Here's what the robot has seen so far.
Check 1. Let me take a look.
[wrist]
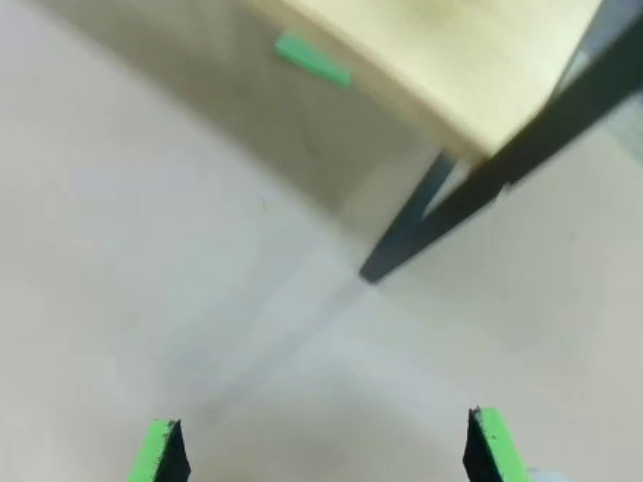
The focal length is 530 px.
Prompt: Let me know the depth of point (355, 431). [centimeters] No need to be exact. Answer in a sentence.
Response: The depth is 27 centimeters.

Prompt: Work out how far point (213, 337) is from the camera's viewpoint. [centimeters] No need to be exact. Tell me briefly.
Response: 27 centimeters, roughly.

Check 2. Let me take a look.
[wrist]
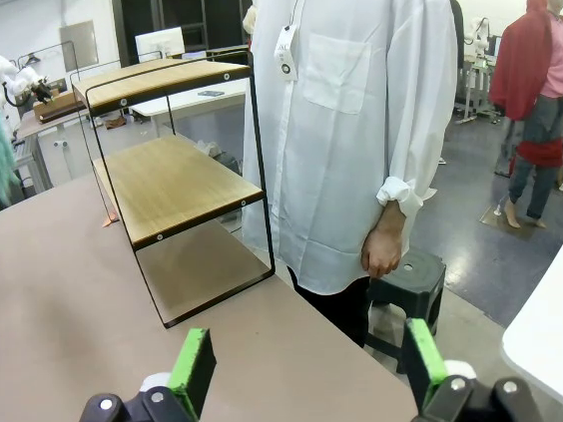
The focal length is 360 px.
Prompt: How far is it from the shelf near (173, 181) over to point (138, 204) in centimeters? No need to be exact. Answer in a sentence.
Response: I'd say 8 centimeters.

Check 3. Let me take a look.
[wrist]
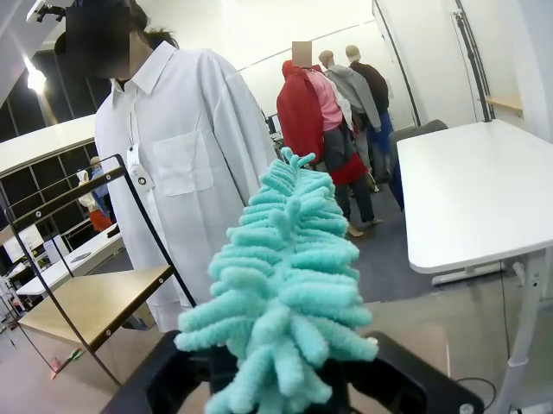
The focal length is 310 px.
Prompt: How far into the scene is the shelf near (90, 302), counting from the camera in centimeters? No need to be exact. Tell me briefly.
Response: 47 centimeters.

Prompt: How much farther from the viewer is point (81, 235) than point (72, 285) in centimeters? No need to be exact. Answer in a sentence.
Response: The gap is 525 centimeters.

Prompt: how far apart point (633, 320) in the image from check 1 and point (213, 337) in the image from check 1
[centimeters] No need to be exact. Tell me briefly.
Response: About 28 centimeters, straight-line.

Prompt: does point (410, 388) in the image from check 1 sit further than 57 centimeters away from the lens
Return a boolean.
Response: False

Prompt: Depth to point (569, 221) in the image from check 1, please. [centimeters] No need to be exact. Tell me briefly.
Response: Close to 32 centimeters.

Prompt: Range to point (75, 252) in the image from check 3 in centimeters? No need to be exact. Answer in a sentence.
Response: The depth is 199 centimeters.

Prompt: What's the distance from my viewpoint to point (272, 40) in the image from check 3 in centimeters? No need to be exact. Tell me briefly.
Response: 508 centimeters.

